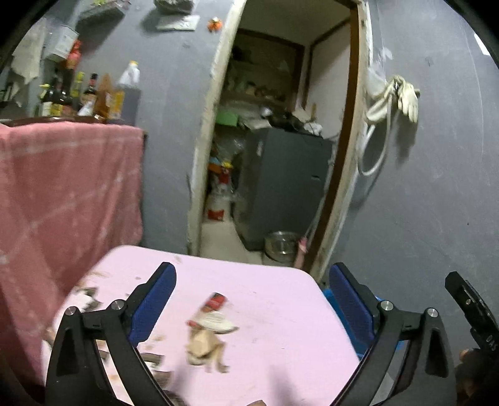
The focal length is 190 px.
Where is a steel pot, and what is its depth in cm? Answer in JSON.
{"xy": [281, 244], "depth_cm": 110.6}
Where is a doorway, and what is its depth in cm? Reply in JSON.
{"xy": [274, 156], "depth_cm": 112.8}
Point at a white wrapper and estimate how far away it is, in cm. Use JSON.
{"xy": [217, 322], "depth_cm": 23.7}
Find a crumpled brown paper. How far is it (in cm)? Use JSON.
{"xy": [203, 345], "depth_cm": 17.5}
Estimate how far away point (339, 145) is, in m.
0.919
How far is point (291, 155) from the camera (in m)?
1.151
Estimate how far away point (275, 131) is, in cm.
107.2
